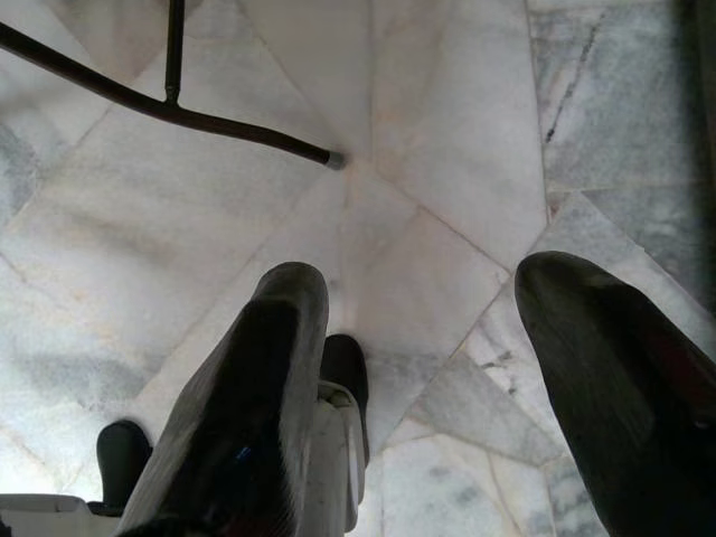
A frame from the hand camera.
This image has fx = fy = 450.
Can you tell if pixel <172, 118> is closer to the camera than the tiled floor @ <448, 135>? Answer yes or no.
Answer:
yes
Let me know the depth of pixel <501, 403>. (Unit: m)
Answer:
0.632m
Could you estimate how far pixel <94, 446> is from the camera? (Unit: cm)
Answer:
64.0cm
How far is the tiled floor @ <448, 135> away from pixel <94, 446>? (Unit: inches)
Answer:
26.8in
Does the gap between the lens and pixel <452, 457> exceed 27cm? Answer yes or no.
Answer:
yes
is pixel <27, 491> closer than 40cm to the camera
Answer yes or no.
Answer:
no
